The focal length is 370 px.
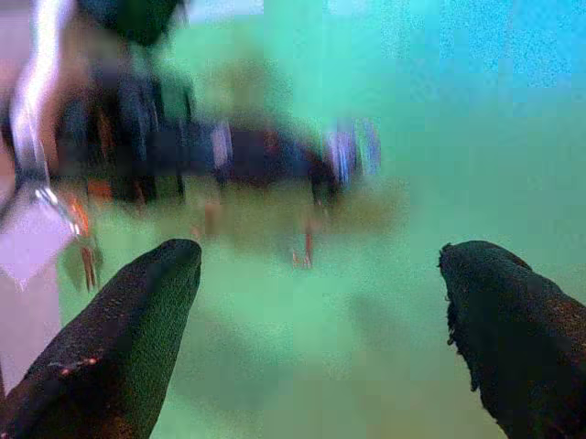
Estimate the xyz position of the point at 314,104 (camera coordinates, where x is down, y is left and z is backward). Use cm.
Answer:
(-6.6, -1.3, -22.3)

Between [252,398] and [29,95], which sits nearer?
[29,95]

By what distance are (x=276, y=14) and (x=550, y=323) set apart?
0.224 m

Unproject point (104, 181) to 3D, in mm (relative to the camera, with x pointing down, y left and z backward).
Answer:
(-13, 74, -146)

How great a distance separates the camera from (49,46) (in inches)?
5.49

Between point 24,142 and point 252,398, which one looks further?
point 252,398

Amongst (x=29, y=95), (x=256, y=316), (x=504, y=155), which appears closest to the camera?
(x=29, y=95)

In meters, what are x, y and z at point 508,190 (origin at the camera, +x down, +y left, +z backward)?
(-0.011, -0.100, -0.172)

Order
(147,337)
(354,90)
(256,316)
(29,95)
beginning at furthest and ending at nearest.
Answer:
(256,316)
(354,90)
(29,95)
(147,337)

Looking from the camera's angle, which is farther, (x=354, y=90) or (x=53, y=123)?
(x=354, y=90)

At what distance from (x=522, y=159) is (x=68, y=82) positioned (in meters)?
0.193

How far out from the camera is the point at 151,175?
5.75 inches

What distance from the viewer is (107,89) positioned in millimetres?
143

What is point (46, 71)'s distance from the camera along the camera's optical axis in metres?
0.139

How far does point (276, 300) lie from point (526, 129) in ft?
0.601

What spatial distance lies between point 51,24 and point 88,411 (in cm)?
14.5

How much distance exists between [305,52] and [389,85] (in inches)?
2.27

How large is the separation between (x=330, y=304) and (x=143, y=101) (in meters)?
0.162

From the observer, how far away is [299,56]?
0.223 meters

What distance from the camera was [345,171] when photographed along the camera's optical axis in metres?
0.141

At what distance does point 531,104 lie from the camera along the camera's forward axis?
163 millimetres

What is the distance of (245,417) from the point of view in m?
0.298

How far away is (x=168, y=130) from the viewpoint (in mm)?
144
